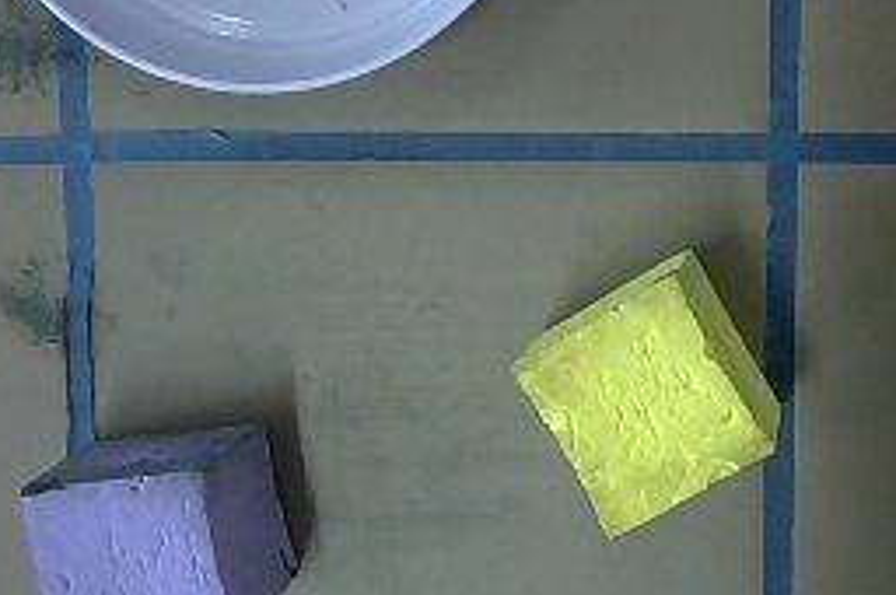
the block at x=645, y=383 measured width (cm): 6.6
